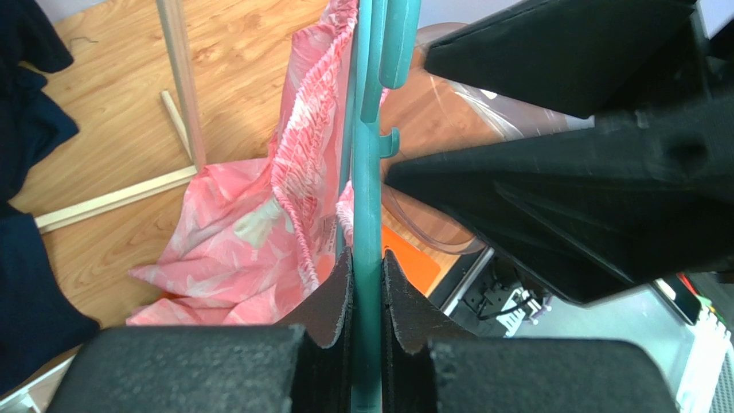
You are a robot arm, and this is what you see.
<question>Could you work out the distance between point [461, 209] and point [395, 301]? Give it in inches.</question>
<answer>1.8 inches</answer>
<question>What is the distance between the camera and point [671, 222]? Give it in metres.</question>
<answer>0.093 metres</answer>
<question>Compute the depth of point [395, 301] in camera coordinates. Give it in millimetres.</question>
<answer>93 millimetres</answer>
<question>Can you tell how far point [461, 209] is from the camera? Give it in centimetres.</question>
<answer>12.3 centimetres</answer>
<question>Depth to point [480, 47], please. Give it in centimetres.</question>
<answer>13.8 centimetres</answer>
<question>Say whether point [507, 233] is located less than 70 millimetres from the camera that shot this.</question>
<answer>No</answer>
